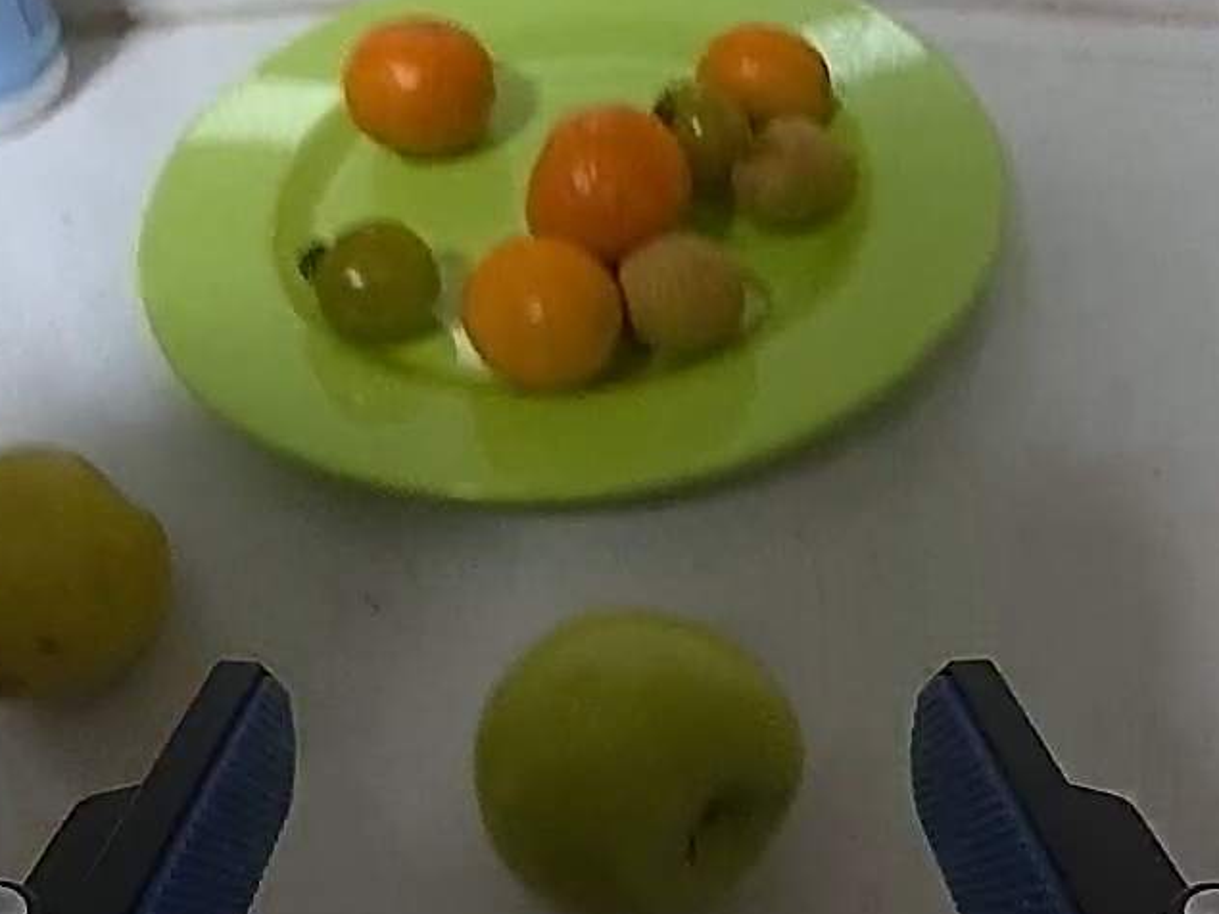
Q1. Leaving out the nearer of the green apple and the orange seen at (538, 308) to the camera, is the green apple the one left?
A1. No

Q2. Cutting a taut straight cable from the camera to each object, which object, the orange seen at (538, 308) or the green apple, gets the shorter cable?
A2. The green apple

